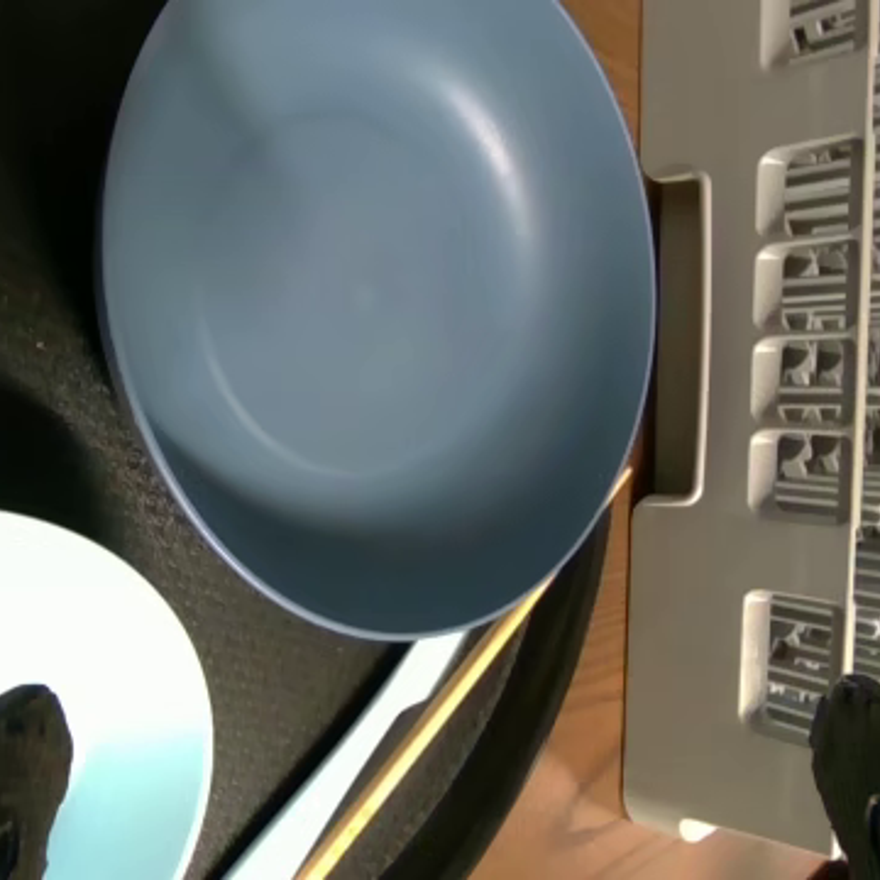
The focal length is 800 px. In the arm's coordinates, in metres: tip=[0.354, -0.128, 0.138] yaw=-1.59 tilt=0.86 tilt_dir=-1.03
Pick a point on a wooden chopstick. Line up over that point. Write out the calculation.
Wooden chopstick: pixel (353, 822)
Spot straight below the gripper: (108, 585)
Offset right in the picture ≈ 0.092 m
Offset up in the picture ≈ -0.098 m
Picture right, in the arm's axes = (cos(yaw), sin(yaw)) = (cos(-1.59), sin(-1.59)) = (-0.019, -1.000)
Picture up, in the arm's axes = (-sin(yaw), cos(yaw)) = (1.000, -0.019)
Move = offset right × picture right + offset up × picture up = 0.092 × (-0.019, -1.000) + (-0.098) × (1.000, -0.019) = (-0.100, -0.090) m
Goal = tip + move = (0.354, -0.128) + (-0.100, -0.090) = (0.254, -0.218) m
Distance to move = √((-0.100)² + (-0.090)²) = 0.135 m
Lined up before moving (within 0.02 m)? 0.135 ≥ 0.02, so no
